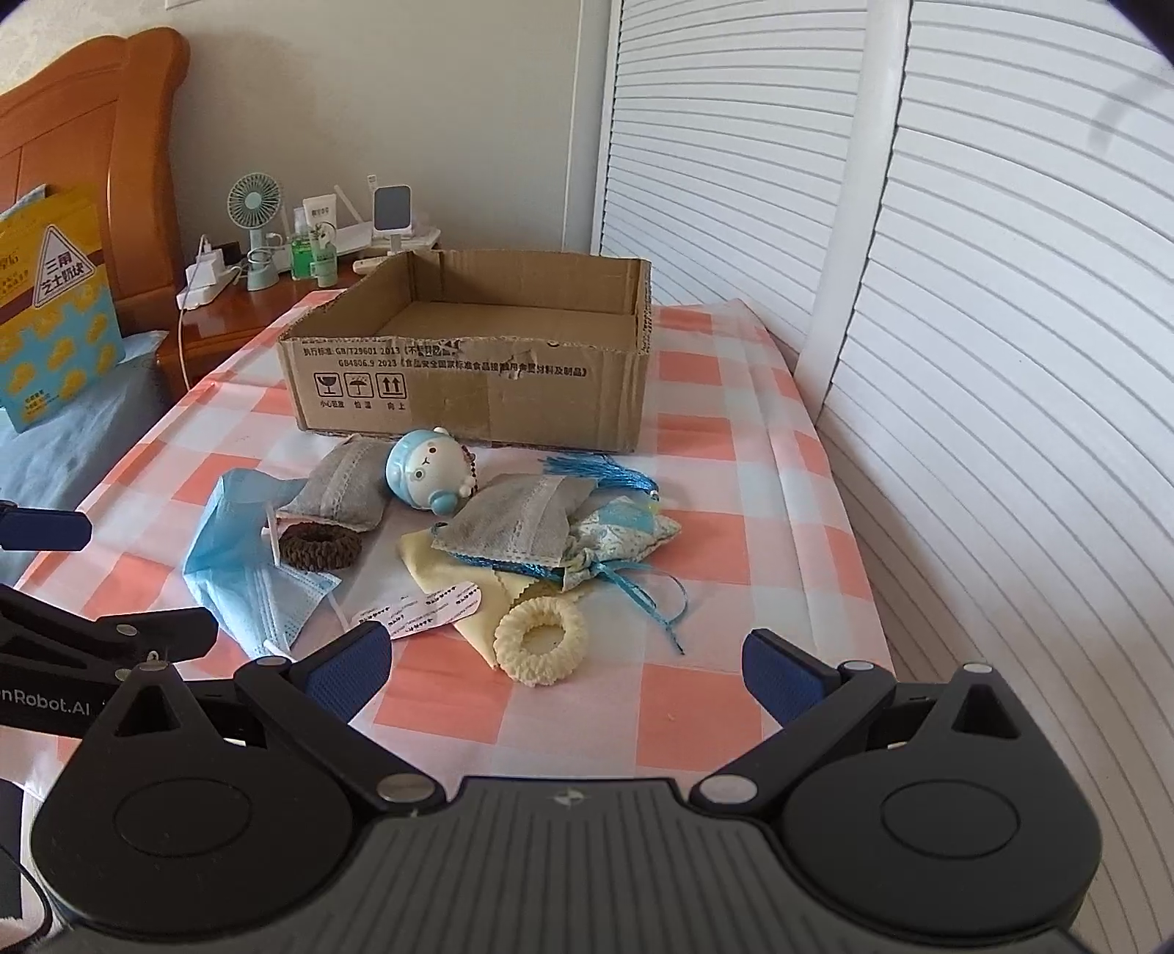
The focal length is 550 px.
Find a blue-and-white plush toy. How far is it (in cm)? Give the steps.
Position in the image: (430, 465)
Edges: (403, 501), (458, 441)
Apparent size = √((458 - 403)² + (501 - 441)²) = 81 px
Actual size ≈ 4.6 cm
Distance from the camera = focal length · actual size / apparent size = 550 · 4.6 / 81 = 31.2 cm
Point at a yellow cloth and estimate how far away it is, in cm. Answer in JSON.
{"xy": [434, 571], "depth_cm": 27.6}
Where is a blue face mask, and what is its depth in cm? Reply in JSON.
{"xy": [263, 601], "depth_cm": 23.8}
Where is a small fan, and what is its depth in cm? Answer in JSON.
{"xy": [254, 200], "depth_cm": 71.8}
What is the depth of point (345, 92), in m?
0.772
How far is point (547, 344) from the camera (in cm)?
31.5
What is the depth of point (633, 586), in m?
0.273
